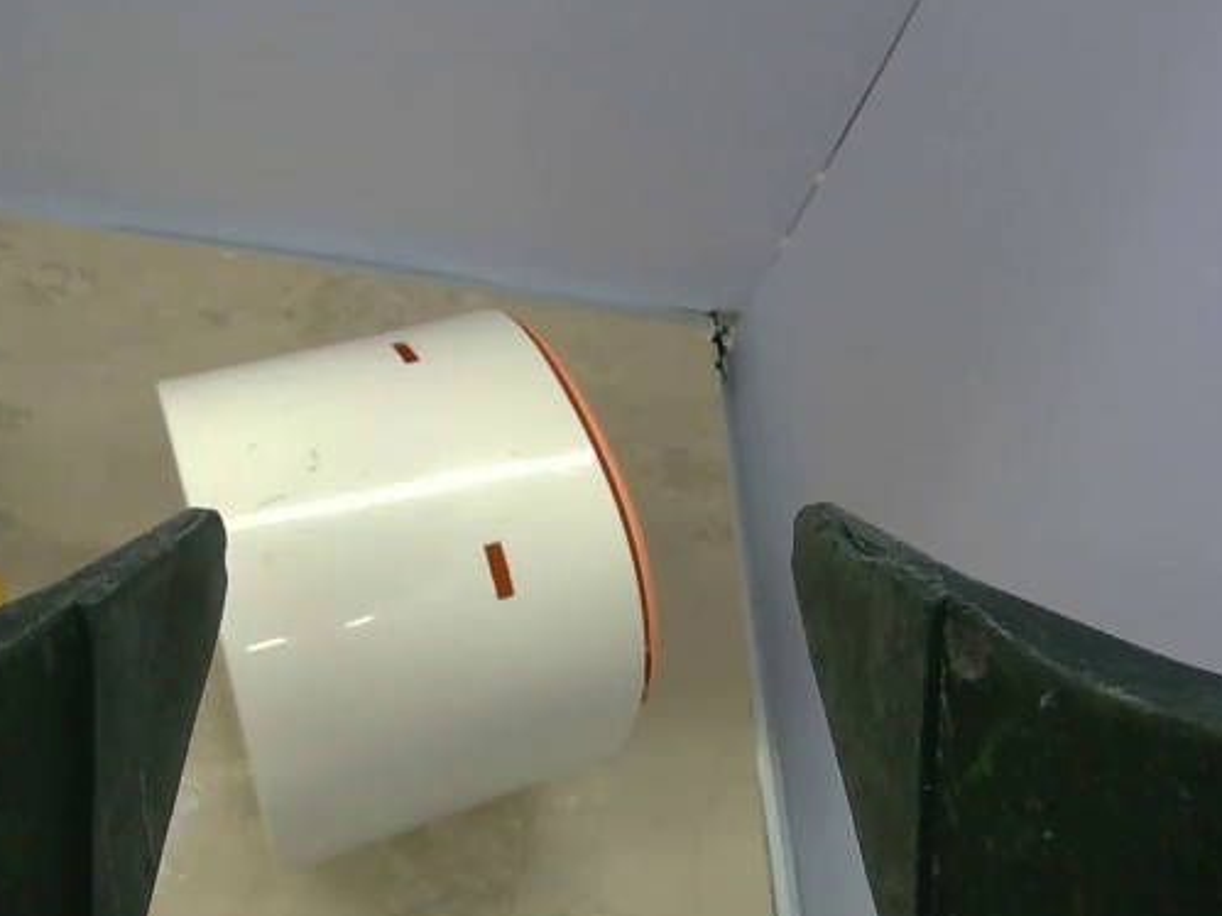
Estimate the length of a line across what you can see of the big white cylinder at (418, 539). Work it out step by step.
Physical span ≈ 21.0 cm
Edges: (369, 339), (482, 799)
Span in pixels = √((482 − 369)² + (799 − 339)²) = 474 px
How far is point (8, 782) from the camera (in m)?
0.087
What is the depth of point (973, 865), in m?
0.093
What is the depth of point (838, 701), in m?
0.131
